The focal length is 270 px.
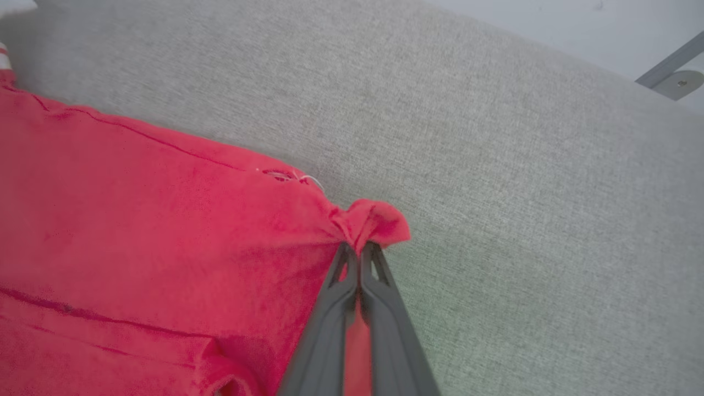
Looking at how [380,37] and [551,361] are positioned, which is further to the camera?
[380,37]

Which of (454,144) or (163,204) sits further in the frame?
(454,144)

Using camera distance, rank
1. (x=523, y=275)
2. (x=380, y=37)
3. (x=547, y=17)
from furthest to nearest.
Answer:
1. (x=547, y=17)
2. (x=380, y=37)
3. (x=523, y=275)

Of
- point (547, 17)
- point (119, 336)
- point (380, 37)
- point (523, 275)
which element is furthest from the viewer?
point (547, 17)

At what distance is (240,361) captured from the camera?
0.121 m

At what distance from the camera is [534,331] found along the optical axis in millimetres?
142

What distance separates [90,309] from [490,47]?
287mm

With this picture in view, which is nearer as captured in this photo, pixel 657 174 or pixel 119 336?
pixel 119 336

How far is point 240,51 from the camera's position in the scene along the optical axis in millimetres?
179

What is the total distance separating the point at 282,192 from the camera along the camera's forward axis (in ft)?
0.451

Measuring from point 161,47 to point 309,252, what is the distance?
0.174 meters

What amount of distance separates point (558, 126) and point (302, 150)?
6.75 inches

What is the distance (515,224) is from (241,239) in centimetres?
15.2

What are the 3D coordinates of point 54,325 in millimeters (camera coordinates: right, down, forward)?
(-139, 61, 118)

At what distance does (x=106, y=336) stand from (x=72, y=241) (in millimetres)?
51

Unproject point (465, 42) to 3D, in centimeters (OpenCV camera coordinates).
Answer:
(8.3, -11.2, 19.5)

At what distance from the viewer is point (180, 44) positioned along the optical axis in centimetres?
17.9

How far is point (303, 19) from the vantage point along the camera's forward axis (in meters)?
0.192

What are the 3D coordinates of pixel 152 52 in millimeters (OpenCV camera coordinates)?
(-133, -96, 176)

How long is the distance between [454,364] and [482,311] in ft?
0.101

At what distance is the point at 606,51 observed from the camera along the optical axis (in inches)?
12.08

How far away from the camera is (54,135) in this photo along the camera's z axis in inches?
5.63

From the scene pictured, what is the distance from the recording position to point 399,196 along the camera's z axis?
0.157m
